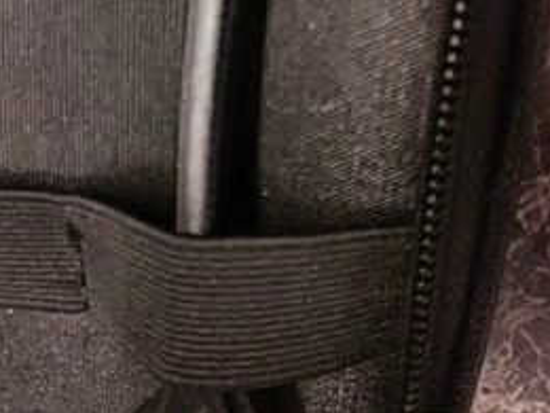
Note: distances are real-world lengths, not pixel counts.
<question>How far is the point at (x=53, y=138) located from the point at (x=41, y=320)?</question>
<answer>Approximately 0.027 m.</answer>
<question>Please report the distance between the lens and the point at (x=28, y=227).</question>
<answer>0.088 m from the camera.</answer>
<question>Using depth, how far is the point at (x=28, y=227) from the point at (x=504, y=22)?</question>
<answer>Straight line: 0.065 m.</answer>
